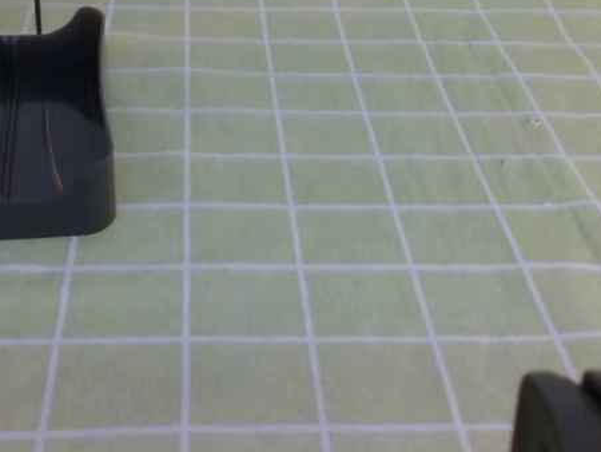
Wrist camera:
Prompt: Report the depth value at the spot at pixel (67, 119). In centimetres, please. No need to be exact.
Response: 42 centimetres

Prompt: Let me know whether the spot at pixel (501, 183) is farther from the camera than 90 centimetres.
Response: nope

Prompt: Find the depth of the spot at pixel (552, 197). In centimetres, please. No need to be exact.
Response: 43 centimetres

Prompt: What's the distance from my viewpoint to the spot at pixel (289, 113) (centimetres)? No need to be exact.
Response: 45 centimetres

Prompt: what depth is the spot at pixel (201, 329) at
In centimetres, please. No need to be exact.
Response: 33 centimetres

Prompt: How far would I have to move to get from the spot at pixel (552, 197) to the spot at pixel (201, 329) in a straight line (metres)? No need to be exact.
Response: 0.20 metres

